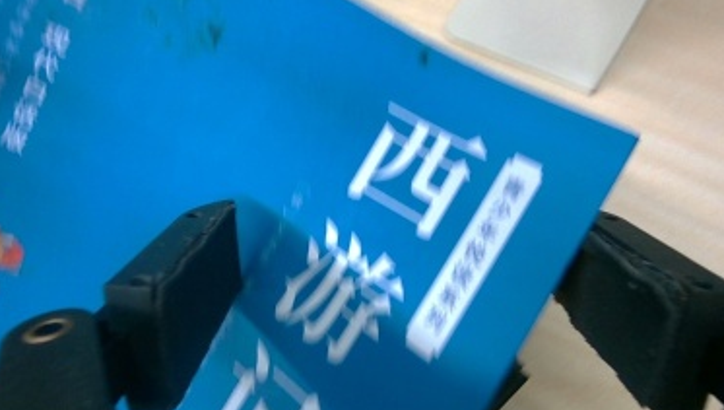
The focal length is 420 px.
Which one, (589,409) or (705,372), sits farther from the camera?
(589,409)

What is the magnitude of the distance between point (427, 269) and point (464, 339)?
14 mm

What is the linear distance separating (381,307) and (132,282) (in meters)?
0.051

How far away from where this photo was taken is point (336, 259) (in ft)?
0.323

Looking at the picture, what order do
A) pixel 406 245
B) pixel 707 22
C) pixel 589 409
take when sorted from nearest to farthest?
pixel 406 245
pixel 589 409
pixel 707 22

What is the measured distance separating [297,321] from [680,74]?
0.660 ft

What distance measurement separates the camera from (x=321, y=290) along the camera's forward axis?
9.9cm

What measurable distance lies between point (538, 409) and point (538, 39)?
170mm

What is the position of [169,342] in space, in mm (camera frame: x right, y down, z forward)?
(-29, 21, 63)

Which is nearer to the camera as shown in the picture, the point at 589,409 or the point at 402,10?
the point at 589,409

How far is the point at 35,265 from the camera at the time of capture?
0.113 meters

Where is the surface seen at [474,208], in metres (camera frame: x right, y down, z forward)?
(0.021, 0.001, 0.080)

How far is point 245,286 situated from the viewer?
0.091m

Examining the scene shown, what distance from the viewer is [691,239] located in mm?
170

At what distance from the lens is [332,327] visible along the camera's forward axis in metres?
0.097

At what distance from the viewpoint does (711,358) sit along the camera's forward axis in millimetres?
62

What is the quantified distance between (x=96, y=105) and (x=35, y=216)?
38mm

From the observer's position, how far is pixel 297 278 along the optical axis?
10.1 centimetres

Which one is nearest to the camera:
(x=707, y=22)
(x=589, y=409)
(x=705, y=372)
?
(x=705, y=372)

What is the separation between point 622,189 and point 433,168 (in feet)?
0.454

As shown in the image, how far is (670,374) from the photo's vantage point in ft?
0.204

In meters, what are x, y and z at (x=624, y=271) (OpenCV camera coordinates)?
(0.043, 0.011, 0.069)
